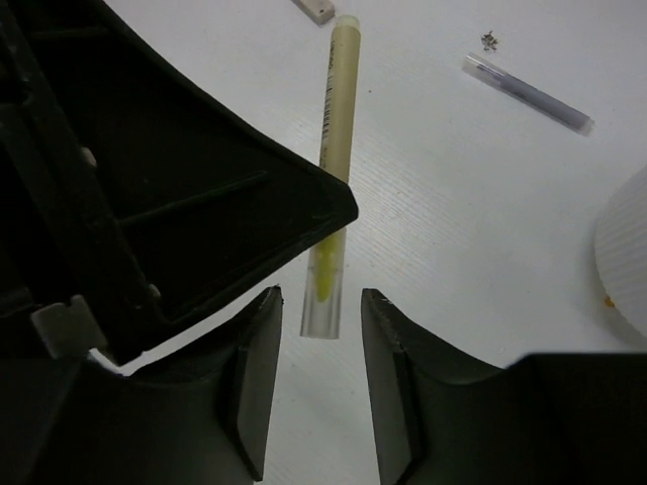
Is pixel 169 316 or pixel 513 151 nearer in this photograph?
pixel 169 316

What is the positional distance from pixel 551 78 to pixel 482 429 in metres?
0.39

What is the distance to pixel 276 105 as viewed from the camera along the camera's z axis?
1.220 feet

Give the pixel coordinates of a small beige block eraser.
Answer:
(313, 10)

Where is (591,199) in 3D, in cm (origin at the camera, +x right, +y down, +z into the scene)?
(21.4, -3.2, 31.0)

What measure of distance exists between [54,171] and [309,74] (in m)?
0.34

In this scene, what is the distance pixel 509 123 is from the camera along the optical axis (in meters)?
0.34

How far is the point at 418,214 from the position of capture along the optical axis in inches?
12.81

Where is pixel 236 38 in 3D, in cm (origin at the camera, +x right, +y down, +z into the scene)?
(-8.5, -20.5, 40.1)

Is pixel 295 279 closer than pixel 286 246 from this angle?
No

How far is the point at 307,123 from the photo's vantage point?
0.36 meters

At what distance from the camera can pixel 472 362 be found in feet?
0.26

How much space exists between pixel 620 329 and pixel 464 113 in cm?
20.6

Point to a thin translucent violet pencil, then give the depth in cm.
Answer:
(526, 94), 33.5 cm

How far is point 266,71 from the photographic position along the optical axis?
0.39 meters

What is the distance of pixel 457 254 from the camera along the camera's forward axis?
31.2cm

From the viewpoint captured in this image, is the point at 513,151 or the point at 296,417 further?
the point at 513,151

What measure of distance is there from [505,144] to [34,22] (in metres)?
0.33

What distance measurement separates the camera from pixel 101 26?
0.270ft
